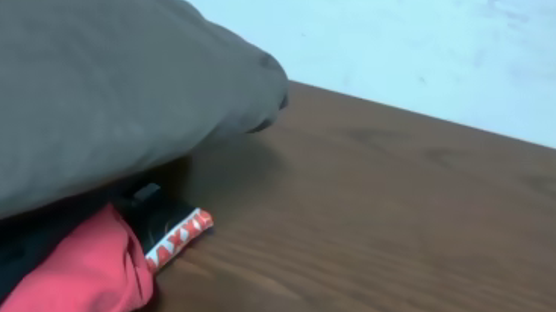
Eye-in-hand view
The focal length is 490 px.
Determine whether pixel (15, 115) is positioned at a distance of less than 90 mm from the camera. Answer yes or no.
no

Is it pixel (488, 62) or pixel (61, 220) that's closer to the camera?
The closer one is pixel (61, 220).

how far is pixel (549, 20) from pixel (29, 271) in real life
Around 527 mm.

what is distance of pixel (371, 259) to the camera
I'd estimate 360 mm.

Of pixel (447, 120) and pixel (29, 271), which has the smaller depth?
Pixel (29, 271) is closer.

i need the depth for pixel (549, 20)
Pixel (549, 20) sits about 507 mm away.

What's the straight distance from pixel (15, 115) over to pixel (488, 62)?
486 mm or so.

